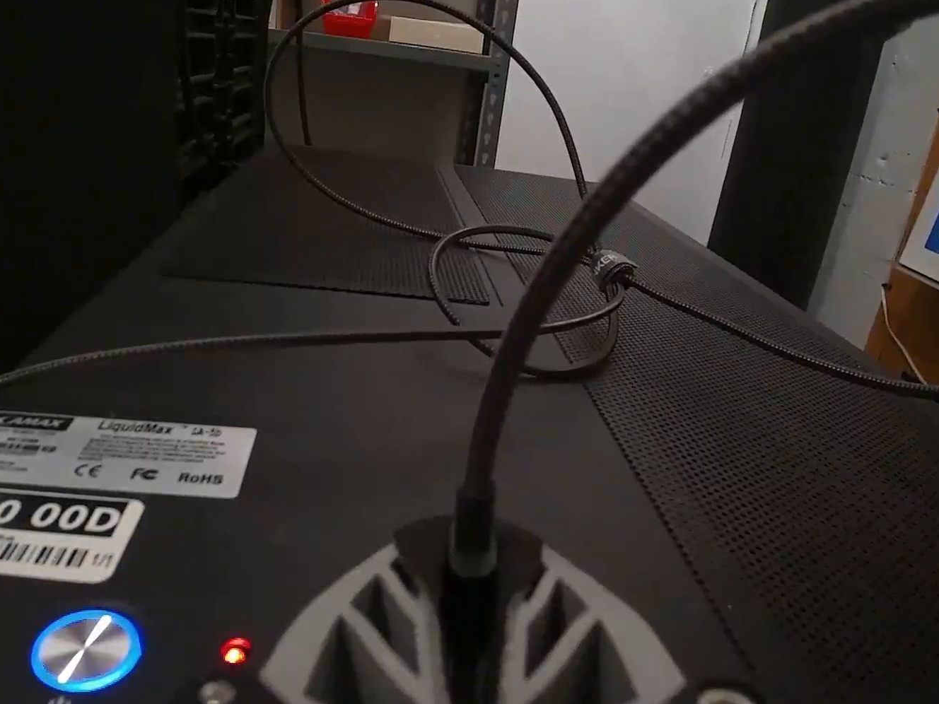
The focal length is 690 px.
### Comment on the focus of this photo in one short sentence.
The picture is somewhat soft, and the small print is hard to read.

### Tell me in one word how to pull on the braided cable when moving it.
Gently

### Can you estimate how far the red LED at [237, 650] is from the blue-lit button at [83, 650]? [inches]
approx. 1.0 inches

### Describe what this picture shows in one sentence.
A black computer case with a glowing blue-ringed button, a red light and white labels lies under looped dark cables, with shelving behind it.

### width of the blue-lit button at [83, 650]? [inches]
approx. 0.7 inches

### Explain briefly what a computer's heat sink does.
Draws heat away from components

